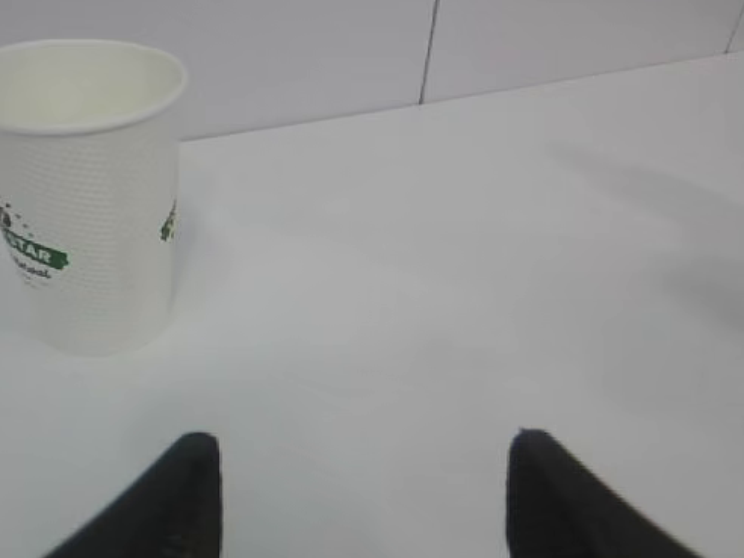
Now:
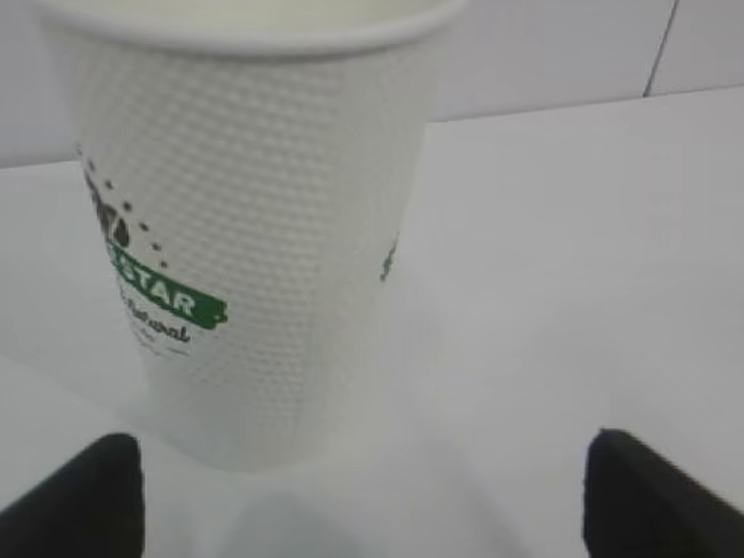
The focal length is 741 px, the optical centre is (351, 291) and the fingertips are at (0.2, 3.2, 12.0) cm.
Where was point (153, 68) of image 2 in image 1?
[13, 141]
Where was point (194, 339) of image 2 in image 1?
[53, 276]
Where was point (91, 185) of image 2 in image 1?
out of view
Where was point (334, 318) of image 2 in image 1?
[132, 260]
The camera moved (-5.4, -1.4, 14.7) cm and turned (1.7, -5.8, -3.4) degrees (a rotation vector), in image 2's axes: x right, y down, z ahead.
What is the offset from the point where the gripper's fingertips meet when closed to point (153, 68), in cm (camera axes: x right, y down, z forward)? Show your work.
Match in image 1: (13, 141)
Lens distortion: small
Corrected for the turn = (13, 141) rotated by (-1.7, 5.8, 3.4) degrees = (110, 152)
Parallax in y = 152 - 68 = 84 px
Pixels from centre = 152 - 291 = -139 px
Depth = (focal length * move down - pixels from centre * move ahead) / parallax = (741 * (-1.4) - (-139) * 14.7) / 84 = (-1037.4 - (-2043.3)) / 84 = 1005.9 / 84 = 12.0 cm
Right of the camera = (x - centre x) * depth / focal length = (153 - 351) * 12.0 / 741 = -3.2 cm
Down from the camera = (y - centre y) * depth / focal length = (68 - 291) * 12.0 / 741 = -3.6 cm
Offset = (right, down, depth) - fingertips = (-3.2, -3.6, 12.0) - (0.2, 3.2, 12.0) = (-3.4, -6.8, 0.0) cm
Between the fingers? no
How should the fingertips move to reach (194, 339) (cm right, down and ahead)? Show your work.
Match in image 1: (53, 276)
Lens distortion: small
Corrected for the turn = (53, 276) rotated by (-1.7, 5.8, 3.4) degrees = (138, 283)
Parallax in x = 138 - 194 = -56 px
Pixels from centre = 138 - 351 = -213 px
Depth = (focal length * move right - pixels from centre * move ahead) / parallax = (741 * (-5.4) - (-213) * 14.7) / (-56) = (-4001.4 - (-3131.1)) / (-56) = -870.3 / (-56) = 15.5 cm
Right of the camera = (x - centre x) * depth / focal length = (194 - 351) * 15.5 / 741 = -3.3 cm
Down from the camera = (y - centre y) * depth / focal length = (339 - 291) * 15.5 / 741 = 1.0 cm
Offset = (right, down, depth) - fingertips = (-3.3, 1.0, 15.5) - (0.2, 3.2, 12.0) = (-3.5, -2.2, 3.5) cm
Between the fingers? no
